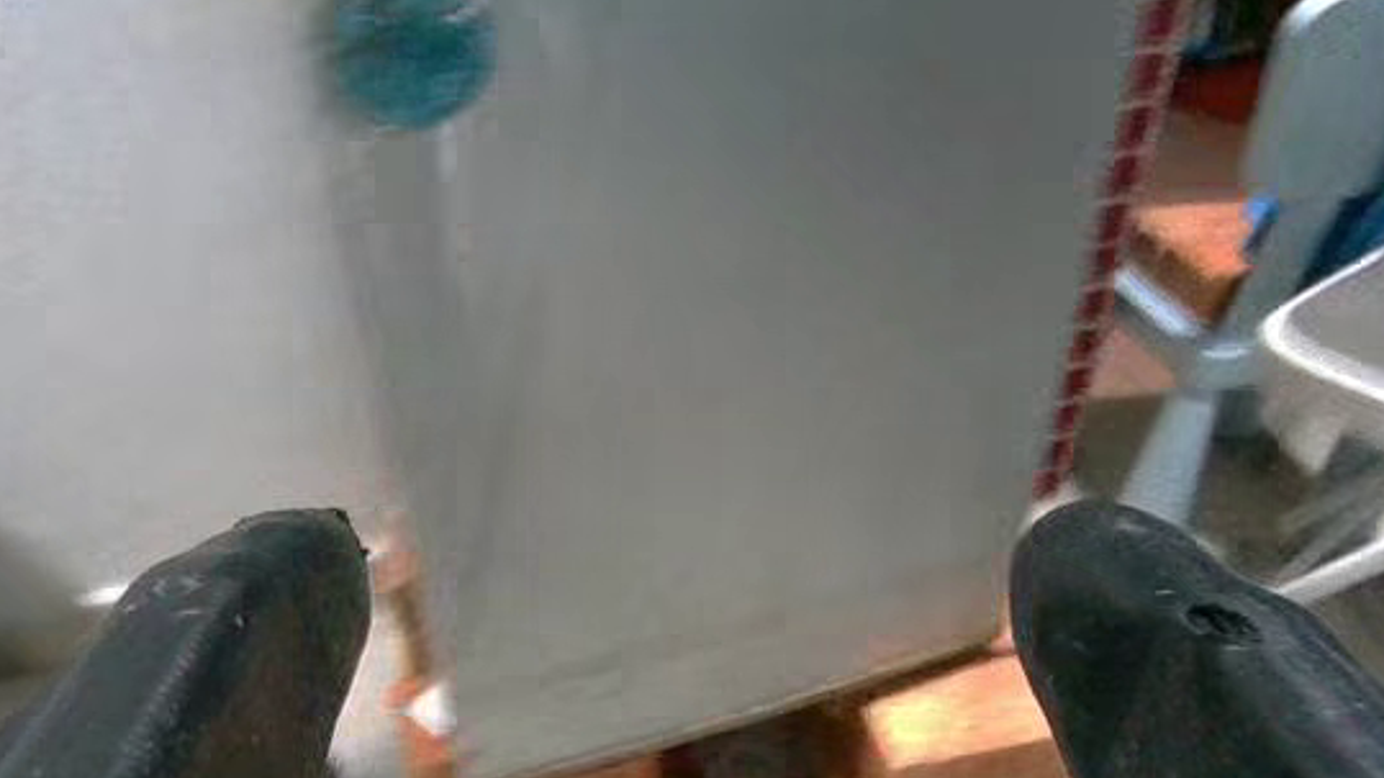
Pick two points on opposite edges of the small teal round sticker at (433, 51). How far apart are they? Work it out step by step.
Physical size ≈ 7.1 cm
Endpoints: (332, 51), (494, 51)
Size in pixels = 494 - 332 = 162 px
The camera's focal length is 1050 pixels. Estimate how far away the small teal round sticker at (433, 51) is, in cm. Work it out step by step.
Depth = focal length · physical size / size in pixels = 1050 · 7.1 / 162 = 46.0 cm
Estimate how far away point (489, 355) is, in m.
0.559
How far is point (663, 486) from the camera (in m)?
0.643
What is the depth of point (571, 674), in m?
0.725
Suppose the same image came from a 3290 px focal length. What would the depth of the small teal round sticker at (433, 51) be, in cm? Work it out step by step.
Depth = focal length · physical size / size in pixels = 3290 · 7.1 / 162 = 144.2 cm
